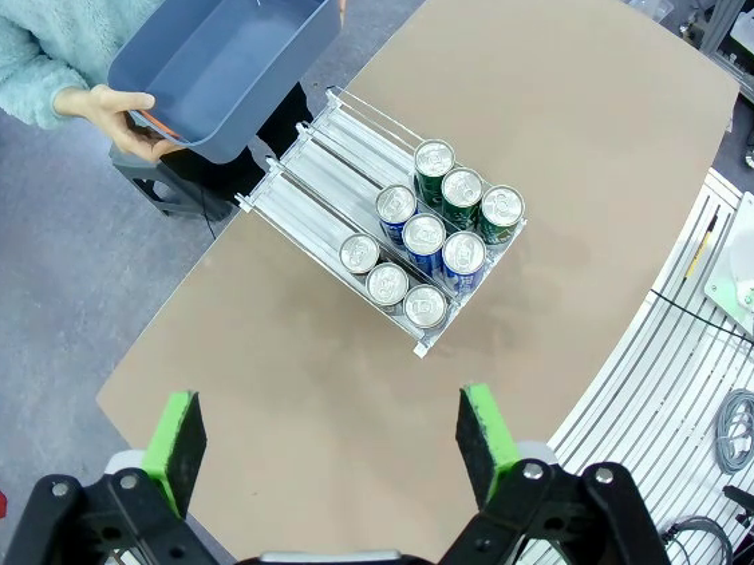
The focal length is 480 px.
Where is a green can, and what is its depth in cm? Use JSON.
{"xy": [434, 155], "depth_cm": 58.1}
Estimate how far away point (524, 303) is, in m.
0.649
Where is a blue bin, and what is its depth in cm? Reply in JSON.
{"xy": [232, 39], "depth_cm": 62.4}
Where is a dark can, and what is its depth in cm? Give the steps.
Position in the image: (397, 200)
Endpoints: (386, 230), (403, 187)
Span in the image = sqrt((403 - 386)**2 + (230 - 187)**2) = 46 px
Physical span ~ 5.8 cm
Distance = focal length * physical span / span in the image = 480 * 5.8 / 46 = 60.5 cm
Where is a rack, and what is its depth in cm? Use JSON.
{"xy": [316, 196], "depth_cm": 76.0}
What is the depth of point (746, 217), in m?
0.689
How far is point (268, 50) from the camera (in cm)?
61.5
